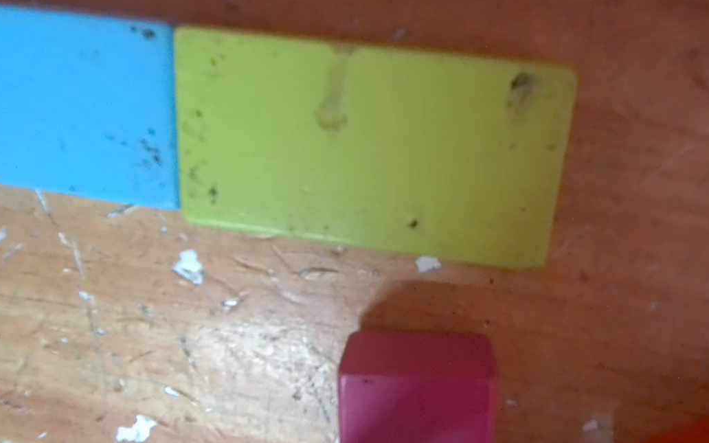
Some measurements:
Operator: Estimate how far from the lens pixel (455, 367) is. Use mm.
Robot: ~79 mm.
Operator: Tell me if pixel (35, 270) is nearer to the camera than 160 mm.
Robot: Yes.
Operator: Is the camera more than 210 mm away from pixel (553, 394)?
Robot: No.
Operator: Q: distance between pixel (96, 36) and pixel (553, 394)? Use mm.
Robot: ~103 mm.
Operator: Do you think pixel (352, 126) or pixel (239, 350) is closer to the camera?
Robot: Pixel (352, 126).
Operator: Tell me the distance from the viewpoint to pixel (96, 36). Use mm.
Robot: ~81 mm.
